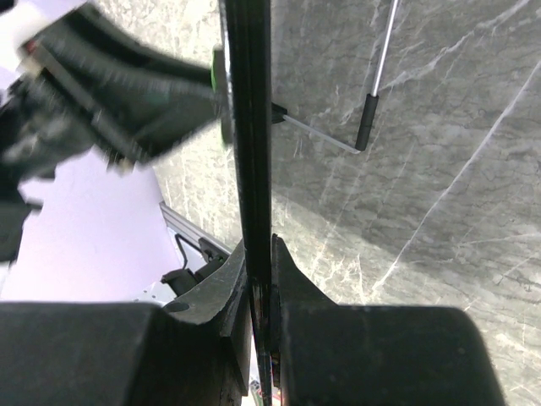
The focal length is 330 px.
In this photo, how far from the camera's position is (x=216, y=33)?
39.6 cm

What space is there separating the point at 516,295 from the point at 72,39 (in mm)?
366

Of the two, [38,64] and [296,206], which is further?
[296,206]

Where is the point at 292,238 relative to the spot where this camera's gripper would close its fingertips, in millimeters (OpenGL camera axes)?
(27, -35, -330)

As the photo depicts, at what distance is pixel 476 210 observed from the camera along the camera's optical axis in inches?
10.23

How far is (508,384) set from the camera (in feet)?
1.025

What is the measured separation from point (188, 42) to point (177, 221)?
0.485 meters

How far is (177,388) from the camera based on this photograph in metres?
0.041

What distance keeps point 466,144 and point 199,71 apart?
0.206 m

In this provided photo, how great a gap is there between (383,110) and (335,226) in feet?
0.519

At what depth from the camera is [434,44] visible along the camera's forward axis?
0.228 metres

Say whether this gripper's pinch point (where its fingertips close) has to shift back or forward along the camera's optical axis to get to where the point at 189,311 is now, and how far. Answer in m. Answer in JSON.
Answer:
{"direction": "back", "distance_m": 0.081}

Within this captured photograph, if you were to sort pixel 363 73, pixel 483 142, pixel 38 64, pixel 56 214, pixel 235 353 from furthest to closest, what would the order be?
pixel 56 214
pixel 363 73
pixel 483 142
pixel 38 64
pixel 235 353

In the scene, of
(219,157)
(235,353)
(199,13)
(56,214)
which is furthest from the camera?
(56,214)

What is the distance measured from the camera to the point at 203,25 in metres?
0.408

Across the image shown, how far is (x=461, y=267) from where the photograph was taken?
0.293 meters

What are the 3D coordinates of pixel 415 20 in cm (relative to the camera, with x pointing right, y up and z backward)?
(9.7, 12.7, -23.1)

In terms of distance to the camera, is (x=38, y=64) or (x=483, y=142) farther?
(x=483, y=142)

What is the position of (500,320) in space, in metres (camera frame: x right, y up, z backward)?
(0.196, -0.104, -0.288)

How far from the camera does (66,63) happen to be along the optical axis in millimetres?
196

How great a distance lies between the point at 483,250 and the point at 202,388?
284 millimetres

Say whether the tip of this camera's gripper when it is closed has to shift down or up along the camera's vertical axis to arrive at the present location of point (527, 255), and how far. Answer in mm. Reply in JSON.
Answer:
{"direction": "down", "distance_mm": 22}

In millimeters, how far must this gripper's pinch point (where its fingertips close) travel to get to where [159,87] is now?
138

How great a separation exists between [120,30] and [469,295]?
1.187 feet

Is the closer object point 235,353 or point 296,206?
point 235,353

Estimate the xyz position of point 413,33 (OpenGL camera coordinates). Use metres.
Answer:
(0.098, 0.120, -0.235)

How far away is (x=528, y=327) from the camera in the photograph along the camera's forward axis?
27.1cm
